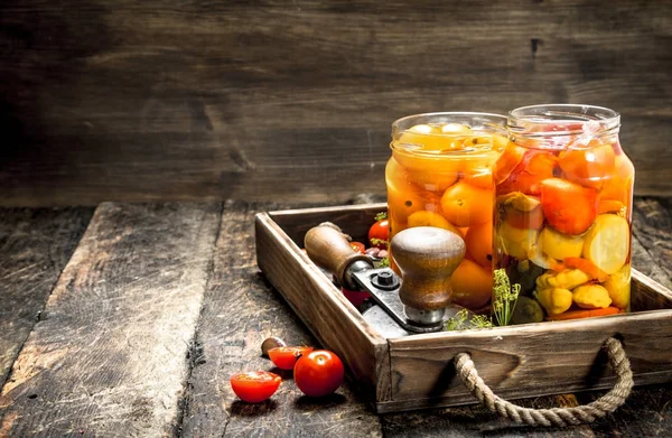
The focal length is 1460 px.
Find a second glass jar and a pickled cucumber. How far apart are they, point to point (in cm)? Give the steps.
Second glass jar: at (563, 212), depth: about 114.2 cm
Pickled cucumber: at (607, 242), depth: about 115.3 cm
Gap across the image: about 4.3 cm
Depth gap = 115.3 - 114.2 = 1.1 cm
Distance = sqrt(gap across the image^2 + depth gap^2) = sqrt(4.3^2 + 1.1^2) = 4.4 cm
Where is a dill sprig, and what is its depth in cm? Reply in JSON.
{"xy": [504, 297], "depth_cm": 117.4}
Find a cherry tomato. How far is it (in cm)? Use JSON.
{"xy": [568, 205], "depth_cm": 114.0}
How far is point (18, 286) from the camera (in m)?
1.51
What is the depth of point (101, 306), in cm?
141.4
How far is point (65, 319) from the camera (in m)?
1.38
